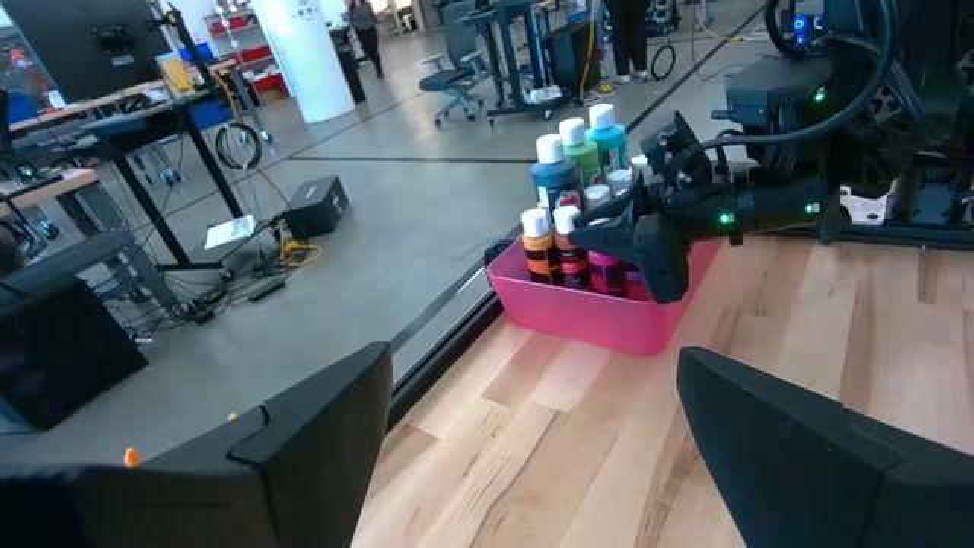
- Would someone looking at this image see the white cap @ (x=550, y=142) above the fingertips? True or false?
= True.
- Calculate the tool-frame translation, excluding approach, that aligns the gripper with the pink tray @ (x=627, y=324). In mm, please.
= right by 108, down by 129
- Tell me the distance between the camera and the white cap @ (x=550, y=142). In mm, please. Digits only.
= 504
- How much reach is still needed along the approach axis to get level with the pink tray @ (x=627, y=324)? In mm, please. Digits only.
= 294
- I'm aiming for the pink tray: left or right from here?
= right
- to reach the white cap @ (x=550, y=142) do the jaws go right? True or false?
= True.
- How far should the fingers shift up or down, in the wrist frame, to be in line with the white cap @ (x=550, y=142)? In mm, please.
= up by 14
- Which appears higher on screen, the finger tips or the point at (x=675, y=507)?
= The finger tips.
